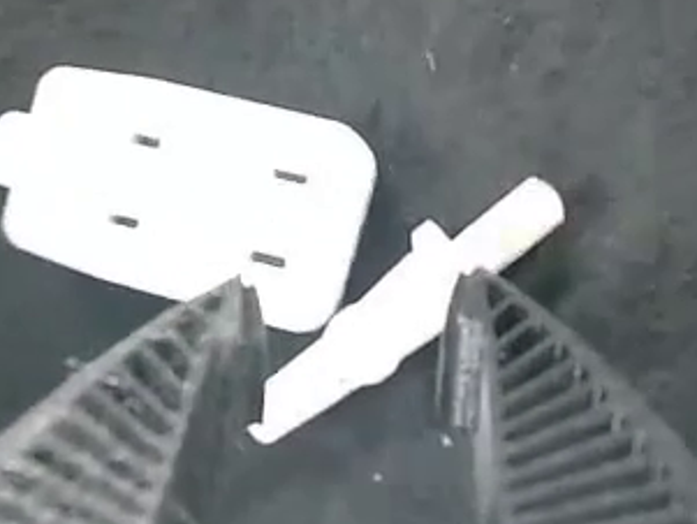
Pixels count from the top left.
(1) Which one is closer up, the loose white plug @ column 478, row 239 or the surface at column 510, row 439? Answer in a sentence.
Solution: Comparing the loose white plug @ column 478, row 239 with the surface at column 510, row 439, the nearer to the camera is the surface at column 510, row 439.
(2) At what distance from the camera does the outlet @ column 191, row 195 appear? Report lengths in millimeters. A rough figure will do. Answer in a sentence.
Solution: The camera sees the outlet @ column 191, row 195 at a depth of 149 mm.
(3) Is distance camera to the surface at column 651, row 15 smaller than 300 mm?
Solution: Yes
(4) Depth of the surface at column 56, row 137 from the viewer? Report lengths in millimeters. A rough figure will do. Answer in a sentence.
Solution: The distance between the camera and the surface at column 56, row 137 comes out to 152 mm.
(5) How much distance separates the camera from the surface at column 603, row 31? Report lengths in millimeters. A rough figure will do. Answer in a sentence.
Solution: The range from the camera to the surface at column 603, row 31 is 159 mm.
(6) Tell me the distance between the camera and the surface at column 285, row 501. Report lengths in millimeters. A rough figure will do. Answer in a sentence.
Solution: The range from the camera to the surface at column 285, row 501 is 164 mm.
